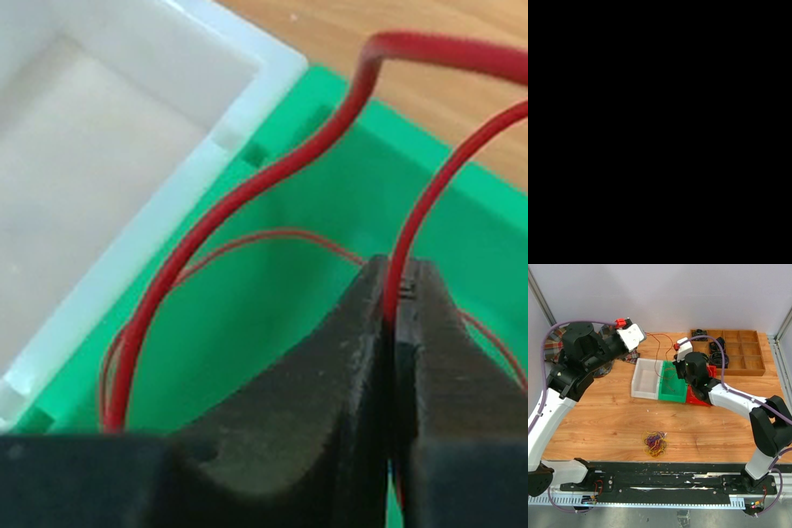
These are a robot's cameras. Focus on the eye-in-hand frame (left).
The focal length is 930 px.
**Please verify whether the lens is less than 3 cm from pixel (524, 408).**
No.

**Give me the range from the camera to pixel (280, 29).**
36.8 cm.

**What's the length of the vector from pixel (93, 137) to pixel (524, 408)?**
28.9 cm.

